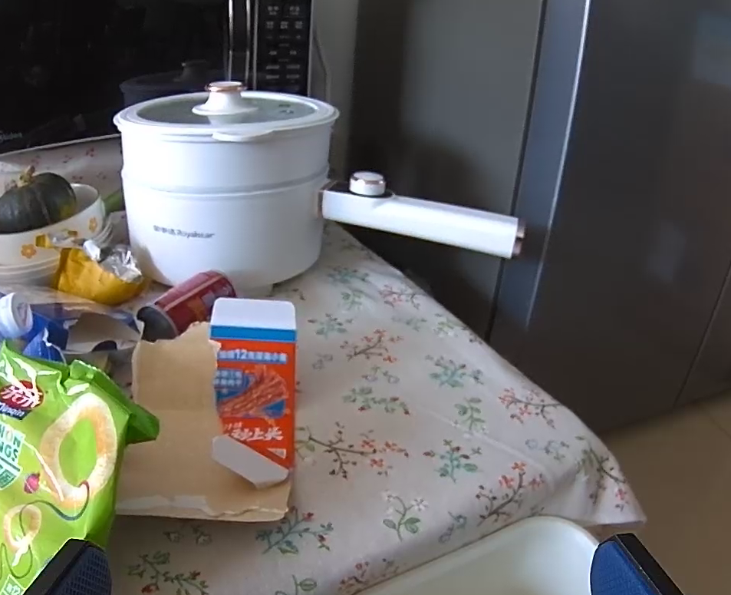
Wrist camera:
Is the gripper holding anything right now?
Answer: No, there is nothing between the gripper's fingers.
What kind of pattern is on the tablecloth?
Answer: Small floral sprigs
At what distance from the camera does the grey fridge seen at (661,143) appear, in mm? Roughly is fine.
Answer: 599mm
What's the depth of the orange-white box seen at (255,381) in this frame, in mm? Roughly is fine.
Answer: 389mm
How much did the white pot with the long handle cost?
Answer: I can't tell the pot's price from this photo.
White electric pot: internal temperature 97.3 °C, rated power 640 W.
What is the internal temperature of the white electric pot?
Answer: 97.3 °C
